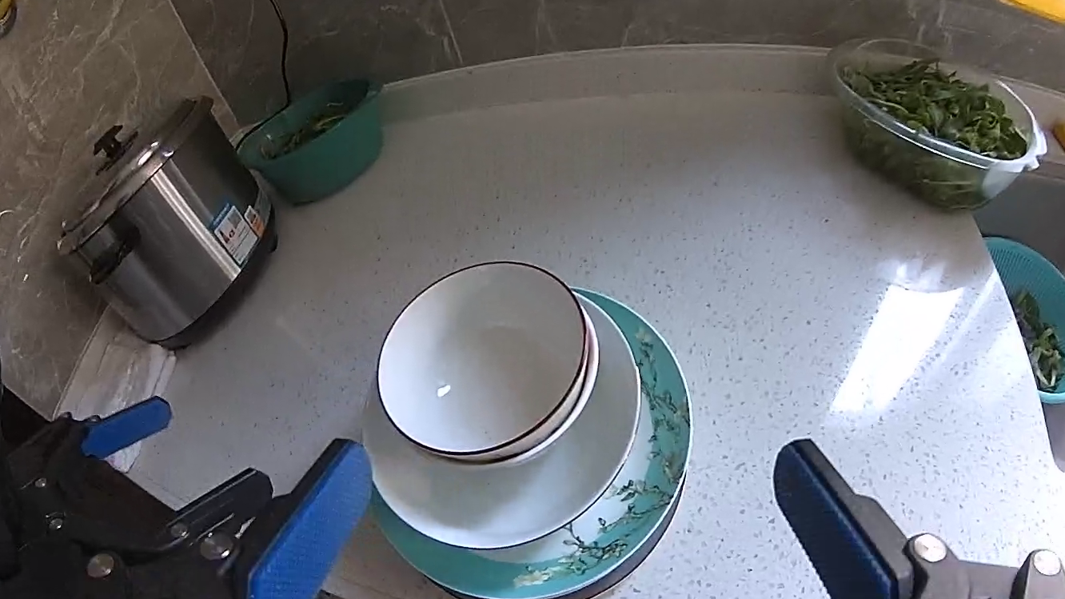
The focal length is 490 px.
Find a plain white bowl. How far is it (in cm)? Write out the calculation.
Location: (482, 361)
Opposite edges: (388, 417), (577, 301)
Apparent size = √((577 - 388)² + (417 - 301)²) = 222 px
True size ≈ 11.8 cm
Depth = focal length × true size / apparent size = 490 × 11.8 / 222 = 26.0 cm
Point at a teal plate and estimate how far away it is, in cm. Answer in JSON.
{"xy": [576, 562], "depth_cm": 22.3}
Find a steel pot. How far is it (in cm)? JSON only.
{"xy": [171, 230], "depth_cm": 35.4}
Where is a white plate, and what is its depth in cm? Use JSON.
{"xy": [460, 505], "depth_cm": 22.3}
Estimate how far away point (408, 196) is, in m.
0.51
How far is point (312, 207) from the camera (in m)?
0.54
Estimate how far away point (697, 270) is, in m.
0.37
